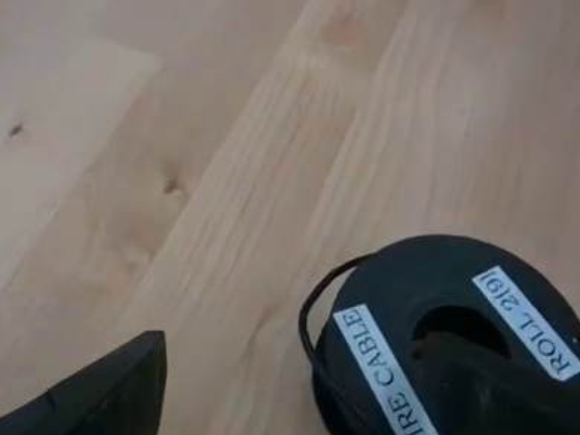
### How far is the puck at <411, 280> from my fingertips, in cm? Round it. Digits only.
5

